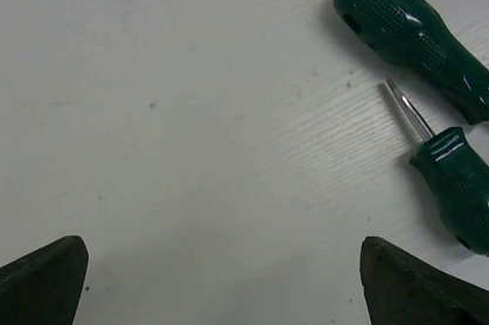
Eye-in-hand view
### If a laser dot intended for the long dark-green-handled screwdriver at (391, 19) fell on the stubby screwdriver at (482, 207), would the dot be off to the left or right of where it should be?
right

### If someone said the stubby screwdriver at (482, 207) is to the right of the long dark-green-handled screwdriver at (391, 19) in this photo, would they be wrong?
no

